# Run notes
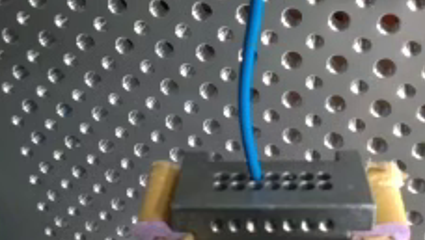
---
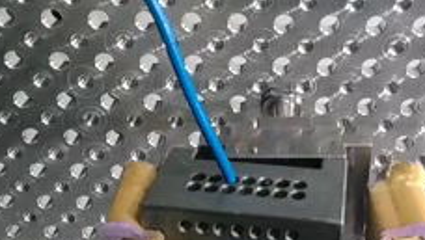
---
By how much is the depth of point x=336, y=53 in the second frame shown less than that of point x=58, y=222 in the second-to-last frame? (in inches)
4.1
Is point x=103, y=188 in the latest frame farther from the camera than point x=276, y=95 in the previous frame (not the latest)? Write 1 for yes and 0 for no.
1
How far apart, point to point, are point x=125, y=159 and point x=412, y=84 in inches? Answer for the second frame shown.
5.7
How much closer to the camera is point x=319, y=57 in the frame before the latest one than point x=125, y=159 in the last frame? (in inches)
1.9
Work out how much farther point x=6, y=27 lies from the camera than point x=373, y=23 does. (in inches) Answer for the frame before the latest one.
2.4
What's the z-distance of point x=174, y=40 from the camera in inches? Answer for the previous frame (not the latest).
10.2
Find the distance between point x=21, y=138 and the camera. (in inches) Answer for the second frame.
11.2
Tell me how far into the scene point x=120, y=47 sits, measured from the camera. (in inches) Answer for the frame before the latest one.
10.7
